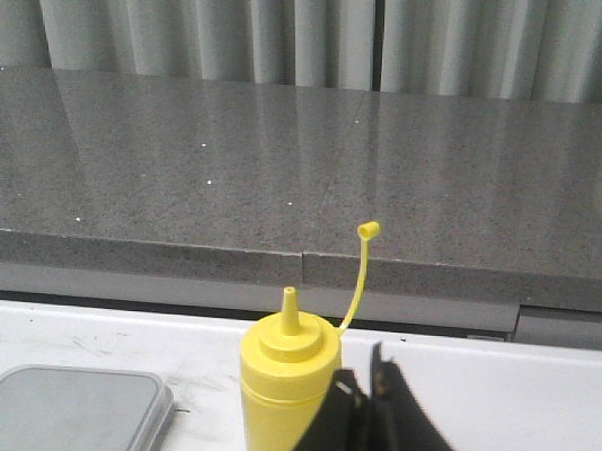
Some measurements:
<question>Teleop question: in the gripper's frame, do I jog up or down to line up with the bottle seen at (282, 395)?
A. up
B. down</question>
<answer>B. down</answer>
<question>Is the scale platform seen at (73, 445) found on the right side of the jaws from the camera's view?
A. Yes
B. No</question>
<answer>B. No</answer>
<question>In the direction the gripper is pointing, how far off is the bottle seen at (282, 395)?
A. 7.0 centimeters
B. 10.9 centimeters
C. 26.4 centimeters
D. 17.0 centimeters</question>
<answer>D. 17.0 centimeters</answer>
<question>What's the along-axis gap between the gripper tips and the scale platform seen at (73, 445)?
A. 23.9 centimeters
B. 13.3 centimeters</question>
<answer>A. 23.9 centimeters</answer>
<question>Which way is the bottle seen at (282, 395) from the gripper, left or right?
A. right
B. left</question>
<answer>B. left</answer>
